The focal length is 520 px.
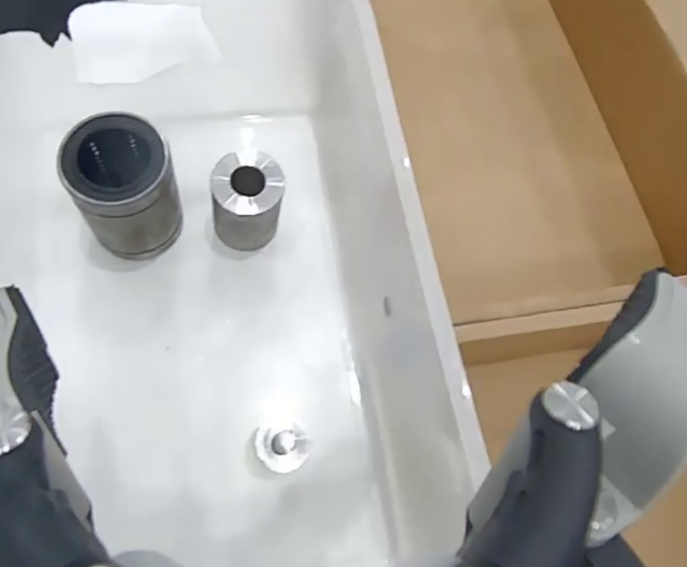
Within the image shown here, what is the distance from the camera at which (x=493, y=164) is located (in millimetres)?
348

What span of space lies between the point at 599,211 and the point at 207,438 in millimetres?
289

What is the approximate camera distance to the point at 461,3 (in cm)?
39.2

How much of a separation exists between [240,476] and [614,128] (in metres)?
0.34

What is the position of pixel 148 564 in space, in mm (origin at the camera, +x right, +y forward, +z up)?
(-24, 62, -34)

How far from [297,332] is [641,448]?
216 millimetres

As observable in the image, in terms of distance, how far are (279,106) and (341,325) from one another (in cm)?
14.8

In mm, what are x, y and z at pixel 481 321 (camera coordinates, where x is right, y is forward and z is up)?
(62, 240, -18)

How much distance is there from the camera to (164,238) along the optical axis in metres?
0.28

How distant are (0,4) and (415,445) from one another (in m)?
0.28

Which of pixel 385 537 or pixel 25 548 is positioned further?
pixel 385 537

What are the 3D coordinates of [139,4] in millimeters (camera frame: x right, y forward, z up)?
(-100, 235, 136)

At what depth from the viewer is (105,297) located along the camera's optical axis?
277 mm

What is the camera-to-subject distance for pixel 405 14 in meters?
0.38

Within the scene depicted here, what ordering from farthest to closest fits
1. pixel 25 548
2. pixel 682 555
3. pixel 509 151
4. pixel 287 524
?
pixel 509 151, pixel 682 555, pixel 287 524, pixel 25 548

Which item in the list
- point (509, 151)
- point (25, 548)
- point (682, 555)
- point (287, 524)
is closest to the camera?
point (25, 548)

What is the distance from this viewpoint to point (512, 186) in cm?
34.5

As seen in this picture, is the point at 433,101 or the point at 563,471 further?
the point at 433,101

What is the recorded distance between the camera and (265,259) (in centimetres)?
30.3

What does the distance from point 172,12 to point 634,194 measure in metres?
0.32

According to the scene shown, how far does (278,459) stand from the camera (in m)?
0.22

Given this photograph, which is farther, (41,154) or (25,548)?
(41,154)

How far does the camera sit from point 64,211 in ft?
0.94
